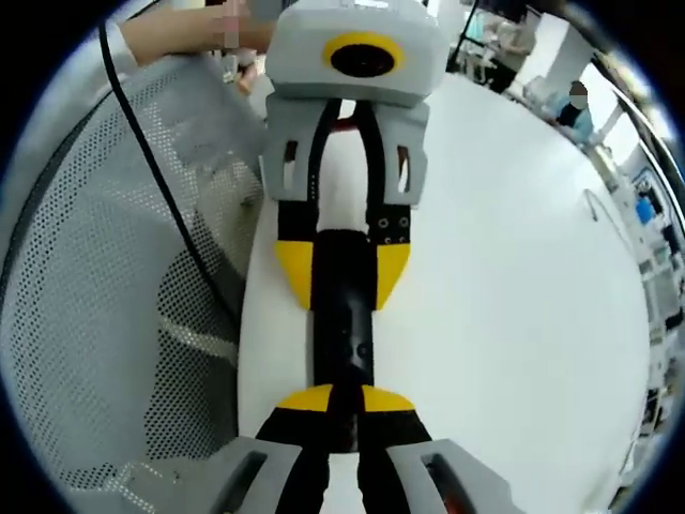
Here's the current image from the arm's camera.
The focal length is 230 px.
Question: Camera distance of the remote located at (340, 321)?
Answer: Around 14 cm.

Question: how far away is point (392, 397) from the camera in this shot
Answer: Around 9 cm.

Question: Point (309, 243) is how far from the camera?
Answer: Around 12 cm.

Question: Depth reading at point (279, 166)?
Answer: Around 10 cm.

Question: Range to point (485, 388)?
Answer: Around 14 cm.

